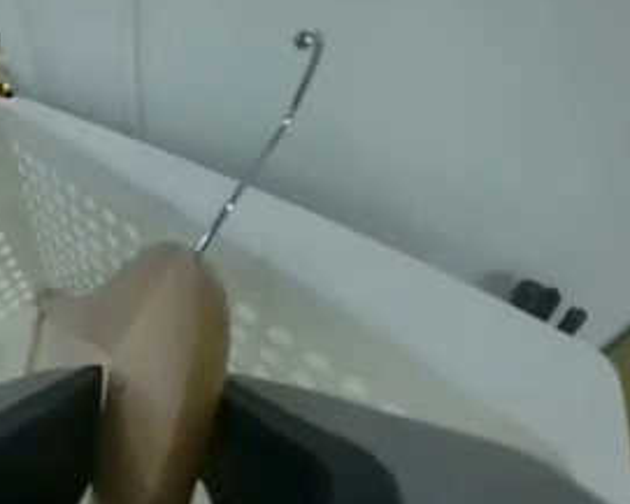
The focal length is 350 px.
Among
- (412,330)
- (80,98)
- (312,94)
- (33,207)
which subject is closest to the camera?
(33,207)

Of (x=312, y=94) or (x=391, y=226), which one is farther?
(x=391, y=226)

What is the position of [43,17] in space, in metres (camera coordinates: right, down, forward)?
(-0.484, -0.461, 0.438)

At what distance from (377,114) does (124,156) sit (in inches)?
15.32

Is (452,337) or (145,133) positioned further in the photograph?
(145,133)

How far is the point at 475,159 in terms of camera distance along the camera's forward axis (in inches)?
20.63

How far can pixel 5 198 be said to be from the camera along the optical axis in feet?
0.60

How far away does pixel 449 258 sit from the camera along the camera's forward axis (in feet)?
2.13

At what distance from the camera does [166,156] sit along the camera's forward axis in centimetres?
50.9

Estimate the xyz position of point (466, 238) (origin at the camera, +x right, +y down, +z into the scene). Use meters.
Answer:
(0.248, -0.018, 0.615)

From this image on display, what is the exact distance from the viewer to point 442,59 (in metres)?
0.44

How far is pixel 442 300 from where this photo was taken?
1.595ft

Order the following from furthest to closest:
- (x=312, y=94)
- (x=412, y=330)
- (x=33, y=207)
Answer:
(x=312, y=94)
(x=412, y=330)
(x=33, y=207)

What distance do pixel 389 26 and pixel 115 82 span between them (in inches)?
18.88

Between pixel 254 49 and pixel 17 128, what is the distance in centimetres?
39.4

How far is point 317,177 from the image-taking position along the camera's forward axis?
59.5cm

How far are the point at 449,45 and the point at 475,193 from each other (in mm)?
220

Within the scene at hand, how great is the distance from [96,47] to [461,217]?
0.69 m

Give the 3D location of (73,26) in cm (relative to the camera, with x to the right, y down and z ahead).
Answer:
(-40.9, -42.1, 45.2)

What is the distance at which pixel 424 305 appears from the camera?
47.2cm

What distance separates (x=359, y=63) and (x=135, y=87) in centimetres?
38.9

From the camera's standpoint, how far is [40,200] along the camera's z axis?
0.600 ft

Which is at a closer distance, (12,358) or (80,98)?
(12,358)
